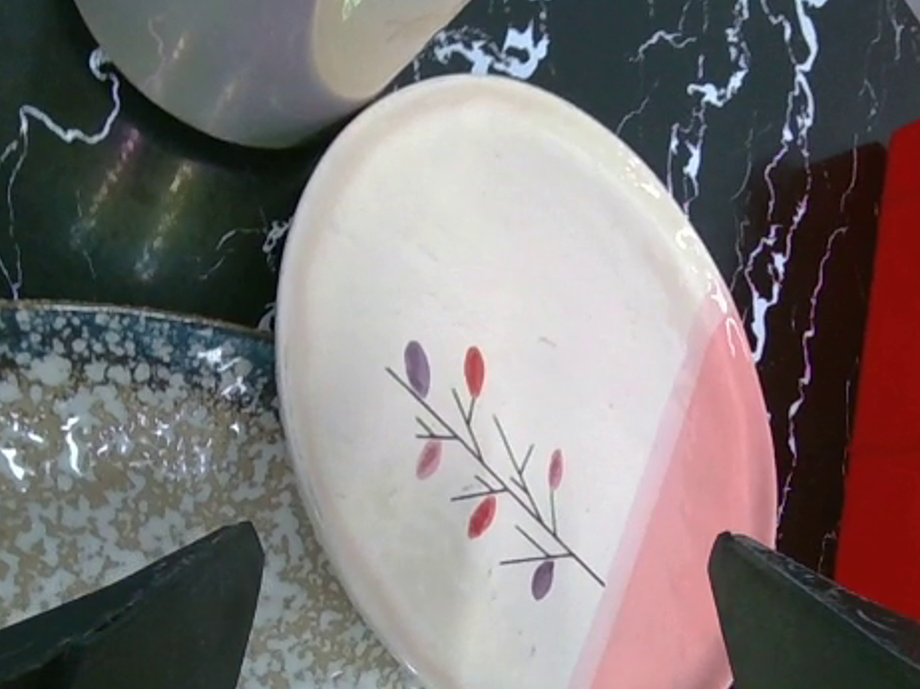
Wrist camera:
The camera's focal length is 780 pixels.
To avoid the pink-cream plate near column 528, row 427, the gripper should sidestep left.
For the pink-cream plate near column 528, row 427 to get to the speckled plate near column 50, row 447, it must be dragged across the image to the left.
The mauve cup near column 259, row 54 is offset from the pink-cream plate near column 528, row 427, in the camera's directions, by 61 mm left, 80 mm up and 59 mm back.
